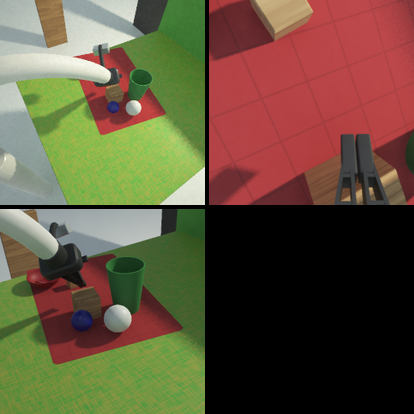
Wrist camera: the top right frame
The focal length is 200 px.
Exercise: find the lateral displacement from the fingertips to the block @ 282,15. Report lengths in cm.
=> left by 4.1
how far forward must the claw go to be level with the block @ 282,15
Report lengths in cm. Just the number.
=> 5.0
